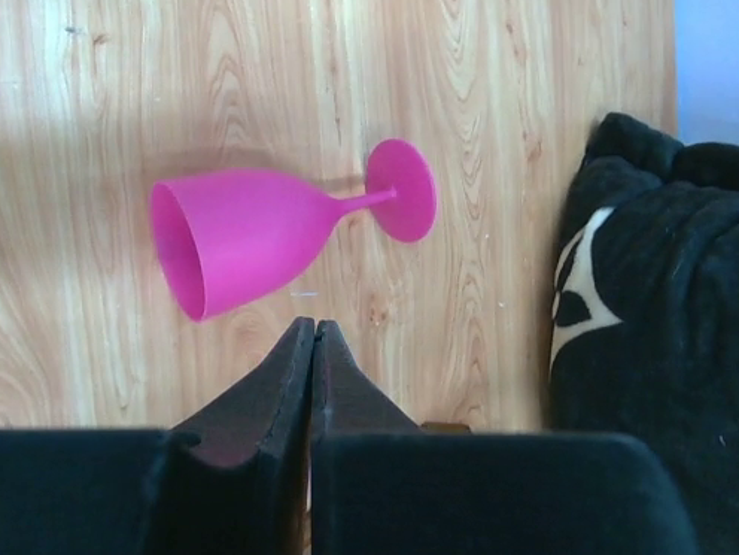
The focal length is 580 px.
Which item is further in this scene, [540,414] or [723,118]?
[723,118]

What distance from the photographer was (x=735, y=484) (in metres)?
0.382

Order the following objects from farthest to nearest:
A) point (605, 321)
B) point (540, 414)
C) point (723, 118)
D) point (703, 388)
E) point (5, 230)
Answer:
point (723, 118)
point (540, 414)
point (605, 321)
point (703, 388)
point (5, 230)

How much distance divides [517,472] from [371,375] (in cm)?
42.8

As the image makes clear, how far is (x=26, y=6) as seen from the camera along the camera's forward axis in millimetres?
309

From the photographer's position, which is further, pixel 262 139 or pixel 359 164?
pixel 359 164

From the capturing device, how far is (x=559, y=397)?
50.9 cm

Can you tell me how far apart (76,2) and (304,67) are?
15.1 cm

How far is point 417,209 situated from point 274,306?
0.121 m

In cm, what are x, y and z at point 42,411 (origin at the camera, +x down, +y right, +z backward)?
(7.8, -19.0, -32.8)

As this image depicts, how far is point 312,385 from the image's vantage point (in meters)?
0.101

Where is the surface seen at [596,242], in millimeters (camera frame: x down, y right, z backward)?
(-30, 190, -493)

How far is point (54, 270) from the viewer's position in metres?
0.326

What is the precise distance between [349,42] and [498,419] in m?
0.350

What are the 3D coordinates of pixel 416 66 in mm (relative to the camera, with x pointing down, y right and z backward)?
(-169, 37, -462)

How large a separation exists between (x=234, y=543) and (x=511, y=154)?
51.1cm

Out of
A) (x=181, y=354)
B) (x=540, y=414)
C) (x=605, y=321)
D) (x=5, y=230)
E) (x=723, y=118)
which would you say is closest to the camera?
(x=5, y=230)

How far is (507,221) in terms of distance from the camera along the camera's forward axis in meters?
0.529

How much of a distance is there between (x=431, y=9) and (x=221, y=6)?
18.0cm

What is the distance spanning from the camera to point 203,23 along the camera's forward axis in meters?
0.364

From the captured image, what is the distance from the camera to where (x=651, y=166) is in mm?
534

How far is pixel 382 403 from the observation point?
92mm

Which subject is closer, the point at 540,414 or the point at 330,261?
the point at 330,261
